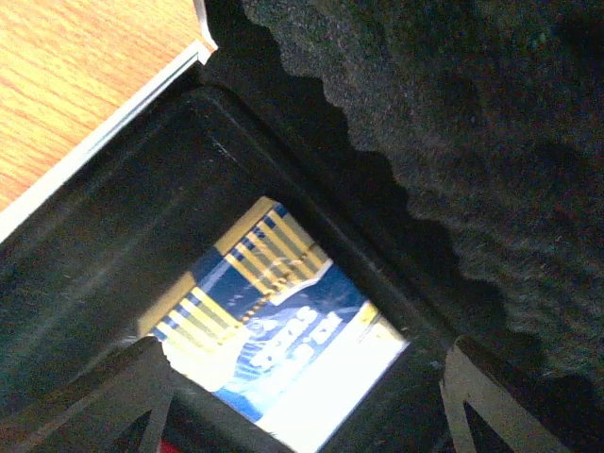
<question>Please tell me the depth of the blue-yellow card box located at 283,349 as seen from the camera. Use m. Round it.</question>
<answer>0.15 m</answer>
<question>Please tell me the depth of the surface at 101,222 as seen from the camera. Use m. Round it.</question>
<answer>0.14 m</answer>
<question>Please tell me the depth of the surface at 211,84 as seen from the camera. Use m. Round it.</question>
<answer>0.13 m</answer>
